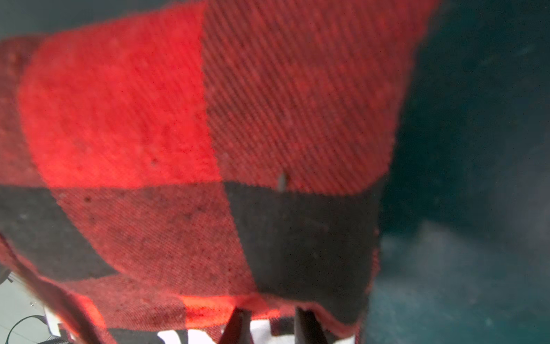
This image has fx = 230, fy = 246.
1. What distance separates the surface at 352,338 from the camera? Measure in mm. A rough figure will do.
103 mm
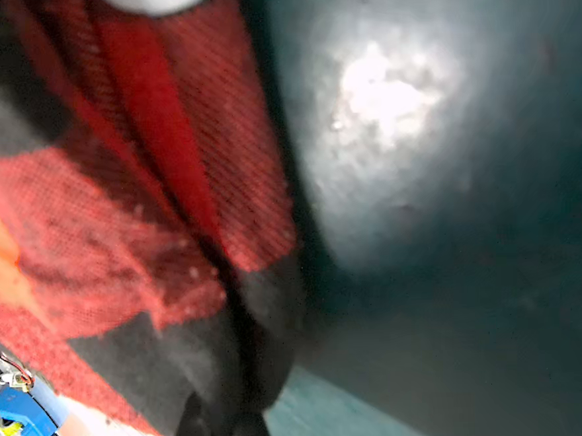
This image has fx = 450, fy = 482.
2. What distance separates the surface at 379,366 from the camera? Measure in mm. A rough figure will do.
89 mm
